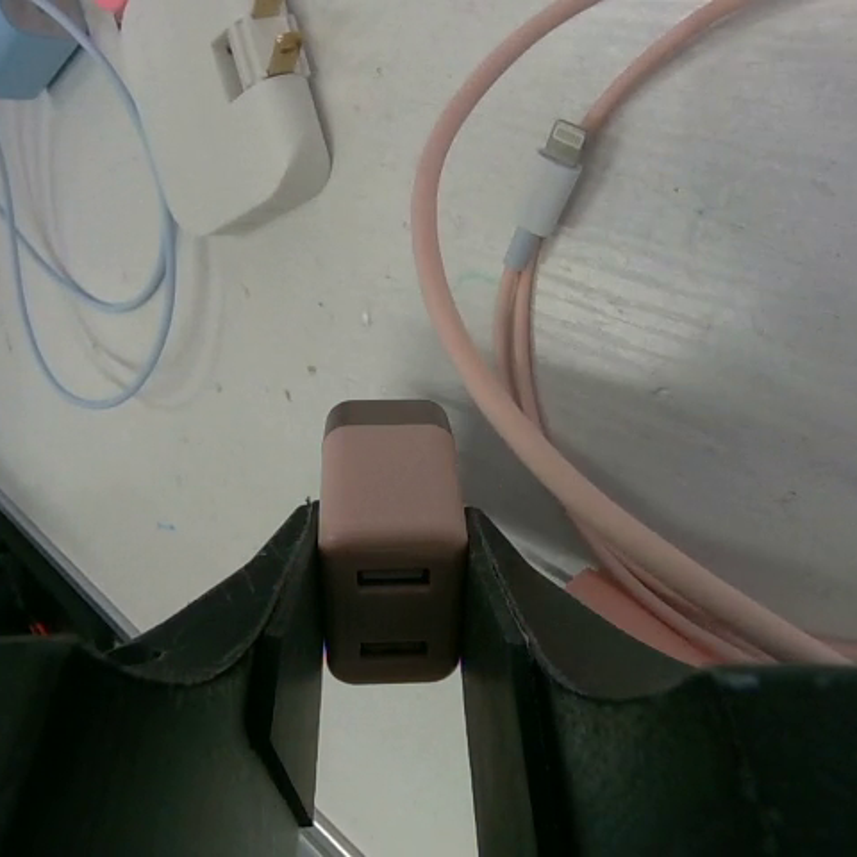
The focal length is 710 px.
(1) Would it be accurate to say the blue charger at pixel (4, 45) is farther from the camera than the white connector?
Solution: Yes
(2) To group a napkin with the blue charger at pixel (4, 45), which side of the photo, left or right, should it be placed on?
Solution: Left
(3) With col = 1 - int(2 * x / width), which index would the white three-pin plug get, column 0 or column 1?
Solution: Column 1
(4) Moving straight at a fixed speed, which of the blue charger at pixel (4, 45) or the white connector would take the camera more seconds to touch?
Solution: The blue charger
(5) After turning the printed photo 360 degrees, which side of the white three-pin plug is the dusty-pink USB charger at pixel (388, 536) on, right or left?
Solution: Right
(6) Shove the white connector toward the dusty-pink USB charger at pixel (388, 536): does it go left or right in this picture?
Solution: Left
